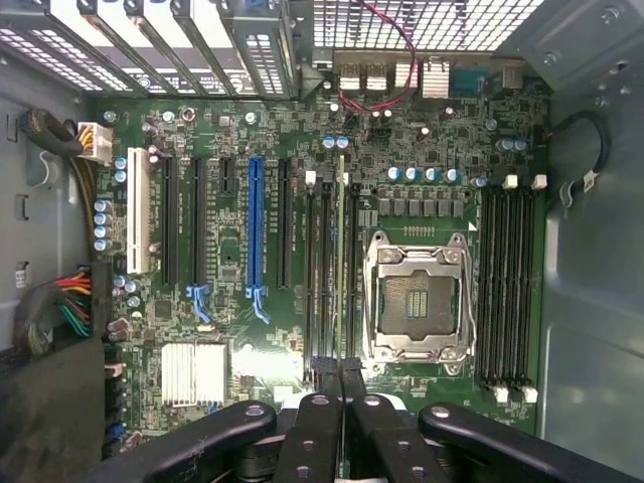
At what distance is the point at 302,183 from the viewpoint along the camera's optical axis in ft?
0.920

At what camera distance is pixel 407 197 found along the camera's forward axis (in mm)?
280

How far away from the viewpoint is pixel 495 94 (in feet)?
0.894

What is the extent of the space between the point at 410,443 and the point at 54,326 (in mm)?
239

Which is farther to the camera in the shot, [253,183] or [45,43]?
[253,183]

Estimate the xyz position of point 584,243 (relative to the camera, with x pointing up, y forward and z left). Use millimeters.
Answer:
(2, 246, -165)

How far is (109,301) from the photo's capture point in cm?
27.4

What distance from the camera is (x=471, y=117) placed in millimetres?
280

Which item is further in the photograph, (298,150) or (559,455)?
(298,150)

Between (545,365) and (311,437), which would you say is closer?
(311,437)

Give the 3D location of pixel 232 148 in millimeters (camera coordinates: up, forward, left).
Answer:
(69, 280, 62)

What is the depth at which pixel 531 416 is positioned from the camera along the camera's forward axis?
288mm

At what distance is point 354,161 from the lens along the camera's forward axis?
28.0 cm

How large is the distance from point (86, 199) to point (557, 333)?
0.338m

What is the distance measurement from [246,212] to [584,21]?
217mm

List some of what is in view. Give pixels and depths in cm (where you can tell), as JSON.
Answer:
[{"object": "ram", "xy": [340, 261]}, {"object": "CPU socket", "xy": [418, 296], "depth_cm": 28.1}]

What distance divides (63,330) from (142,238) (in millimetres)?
75

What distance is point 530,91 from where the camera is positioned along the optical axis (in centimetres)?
28.0
